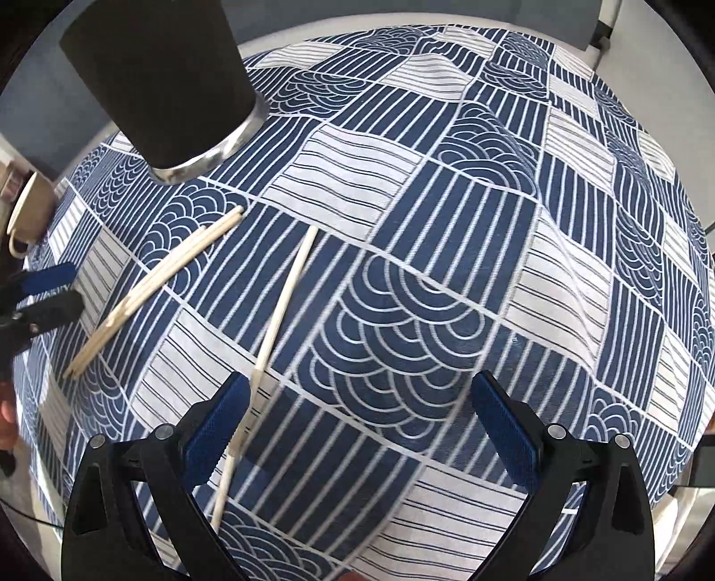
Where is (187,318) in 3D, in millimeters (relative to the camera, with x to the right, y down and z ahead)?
(-93, 12, 131)

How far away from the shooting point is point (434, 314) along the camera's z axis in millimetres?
124

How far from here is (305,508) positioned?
0.331 ft

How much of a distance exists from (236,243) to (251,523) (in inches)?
6.04

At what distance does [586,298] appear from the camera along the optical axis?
4.69 inches

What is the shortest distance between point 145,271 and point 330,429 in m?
0.152

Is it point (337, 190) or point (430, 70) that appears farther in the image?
point (430, 70)

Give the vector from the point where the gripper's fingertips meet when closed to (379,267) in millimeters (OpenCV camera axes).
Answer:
(10, -51, 3)

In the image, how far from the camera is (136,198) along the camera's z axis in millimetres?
166

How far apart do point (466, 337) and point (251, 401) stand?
105mm

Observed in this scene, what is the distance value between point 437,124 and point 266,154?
0.120 m

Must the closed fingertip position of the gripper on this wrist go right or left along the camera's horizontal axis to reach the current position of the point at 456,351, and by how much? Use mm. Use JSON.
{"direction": "right", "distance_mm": 44}

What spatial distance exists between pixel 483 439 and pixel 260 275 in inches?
5.34

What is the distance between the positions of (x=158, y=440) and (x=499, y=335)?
0.471ft

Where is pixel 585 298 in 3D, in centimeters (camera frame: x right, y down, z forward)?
(13.2, 0.0, 11.9)

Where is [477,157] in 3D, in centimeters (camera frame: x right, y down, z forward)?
(7.8, -9.0, 14.9)

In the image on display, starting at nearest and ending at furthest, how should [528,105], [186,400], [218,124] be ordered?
[186,400] < [218,124] < [528,105]

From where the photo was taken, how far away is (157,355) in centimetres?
12.6

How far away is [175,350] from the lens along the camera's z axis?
127 mm

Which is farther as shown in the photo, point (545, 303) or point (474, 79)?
point (474, 79)

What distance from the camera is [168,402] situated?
0.389 ft

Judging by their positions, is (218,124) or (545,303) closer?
(545,303)

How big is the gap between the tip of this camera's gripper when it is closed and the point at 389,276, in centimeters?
4.9

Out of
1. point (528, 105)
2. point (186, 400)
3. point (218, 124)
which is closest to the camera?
point (186, 400)

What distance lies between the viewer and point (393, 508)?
0.324 feet

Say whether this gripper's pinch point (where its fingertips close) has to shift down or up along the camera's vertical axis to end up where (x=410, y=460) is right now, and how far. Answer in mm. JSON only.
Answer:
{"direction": "down", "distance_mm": 36}

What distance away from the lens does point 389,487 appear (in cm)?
10.2
